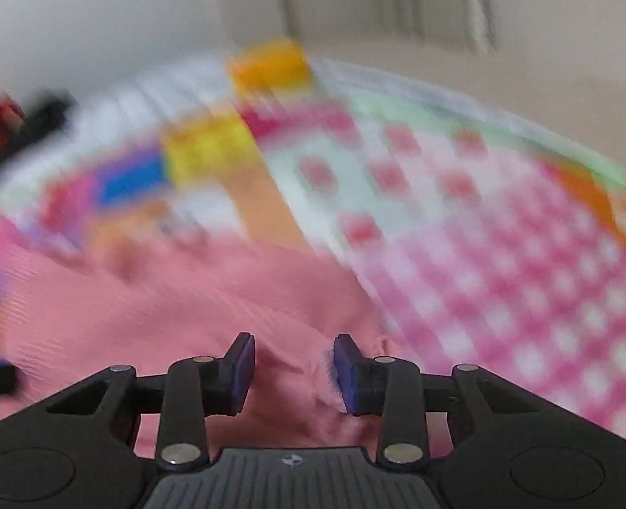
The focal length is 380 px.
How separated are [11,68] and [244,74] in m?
0.97

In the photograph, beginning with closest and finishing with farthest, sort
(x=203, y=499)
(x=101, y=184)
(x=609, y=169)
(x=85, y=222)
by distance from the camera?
1. (x=203, y=499)
2. (x=609, y=169)
3. (x=85, y=222)
4. (x=101, y=184)

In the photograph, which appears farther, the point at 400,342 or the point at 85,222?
the point at 85,222

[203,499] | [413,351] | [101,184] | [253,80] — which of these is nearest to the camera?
[203,499]

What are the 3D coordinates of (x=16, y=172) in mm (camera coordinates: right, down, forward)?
(-598, -168, 579)

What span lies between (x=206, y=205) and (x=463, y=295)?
0.21 metres

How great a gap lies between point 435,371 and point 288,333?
0.07 m

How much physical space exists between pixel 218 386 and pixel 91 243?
0.28 m

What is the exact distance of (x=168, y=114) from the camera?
558mm

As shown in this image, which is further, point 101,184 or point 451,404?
point 101,184

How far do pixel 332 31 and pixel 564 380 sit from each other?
4.751ft

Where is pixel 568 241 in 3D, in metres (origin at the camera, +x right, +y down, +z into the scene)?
(0.158, -0.008, 0.195)

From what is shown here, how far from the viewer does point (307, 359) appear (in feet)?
0.47

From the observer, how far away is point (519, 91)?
2.311ft

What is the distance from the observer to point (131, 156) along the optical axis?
404mm

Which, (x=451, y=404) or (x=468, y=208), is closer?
(x=451, y=404)

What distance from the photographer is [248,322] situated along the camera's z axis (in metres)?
0.15

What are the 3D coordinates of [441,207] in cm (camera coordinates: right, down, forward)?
(8.5, -3.1, 23.9)

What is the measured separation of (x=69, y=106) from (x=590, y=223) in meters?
1.11

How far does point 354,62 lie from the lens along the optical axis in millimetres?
950

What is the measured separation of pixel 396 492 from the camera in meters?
0.05

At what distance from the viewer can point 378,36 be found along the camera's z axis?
122.6cm

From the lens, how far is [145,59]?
1.02 m
